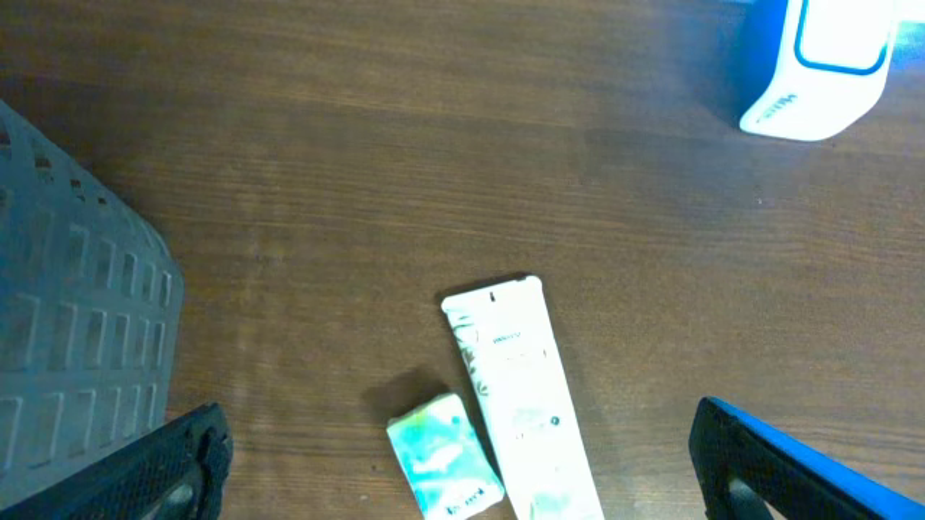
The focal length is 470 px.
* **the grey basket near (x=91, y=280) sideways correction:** Left: 172 mm.
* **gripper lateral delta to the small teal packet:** Left: 10 mm.
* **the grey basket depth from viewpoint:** 214 mm.
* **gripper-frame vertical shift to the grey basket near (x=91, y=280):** Down: 30 mm.
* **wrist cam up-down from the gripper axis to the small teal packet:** Down: 182 mm.
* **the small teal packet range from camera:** 302 mm.
